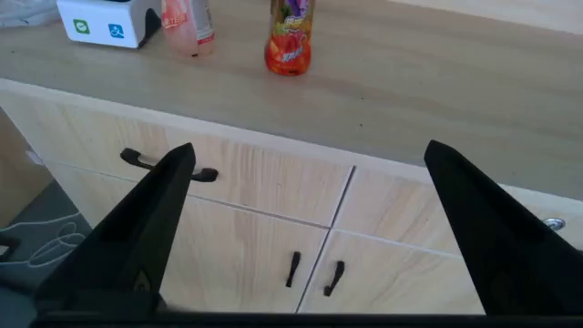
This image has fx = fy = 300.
| the point at (299, 189) camera range | 35.0cm |
| depth to the point at (311, 208) | 37.8cm |
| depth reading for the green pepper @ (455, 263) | not in frame |
| range delta the cabinet doors @ (264, 228) minus the point at (372, 60) | 8.3cm |
